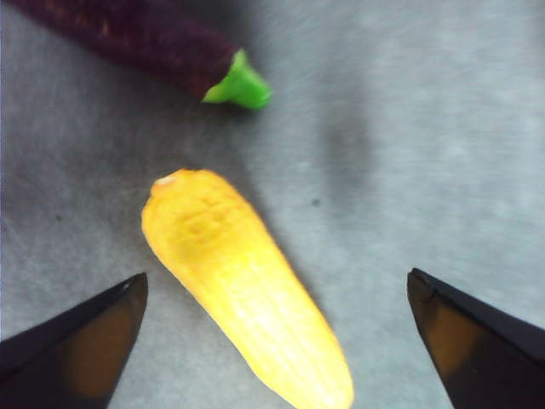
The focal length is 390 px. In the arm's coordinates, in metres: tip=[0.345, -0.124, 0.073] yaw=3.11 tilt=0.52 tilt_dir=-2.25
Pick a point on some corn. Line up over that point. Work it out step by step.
Corn: at (243, 290)
Where the gripper would land: (259, 275)
Gap right in the image ≈ -0.006 m
Gap up in the image ≈ -0.006 m
Image right, in the arm's axes = (cos(yaw), sin(yaw)) = (cos(3.11), sin(3.11)) = (-1.000, 0.032)
Image up, in the arm's axes = (-sin(yaw), cos(yaw)) = (-0.032, -1.000)
Move = gap right × image right + gap up × image up = -0.006 × (-1.000, 0.032) + (-0.006) × (-0.032, -1.000) = (0.006, 0.006) m
Goal = tip + move = (0.345, -0.124) + (0.006, 0.006) = (0.351, -0.118) m
Length of the move = √(0.006² + 0.006²) = 0.008 m
Already lined up (within 0.02 m)? 0.008 < 0.02, so yes
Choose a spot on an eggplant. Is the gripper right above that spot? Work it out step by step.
Eggplant: at (135, 37)
Where the gripper would land: (259, 275)
Gap right in the image ≈ -0.047 m
Gap up in the image ≈ 0.095 m
Image right, in the arm's axes = (cos(yaw), sin(yaw)) = (cos(3.11), sin(3.11)) = (-1.000, 0.032)
Image up, in the arm's axes = (-sin(yaw), cos(yaw)) = (-0.032, -1.000)
Move = gap right × image right + gap up × image up = -0.047 × (-1.000, 0.032) + 0.095 × (-0.032, -1.000) = (0.044, -0.097) m
Goal = tip + move = (0.345, -0.124) + (0.044, -0.097) = (0.389, -0.221) m
Length of the move = √(0.044² + (-0.097)²) = 0.107 m
Lined up (within 0.02 m)? 0.107 ≥ 0.02, so no
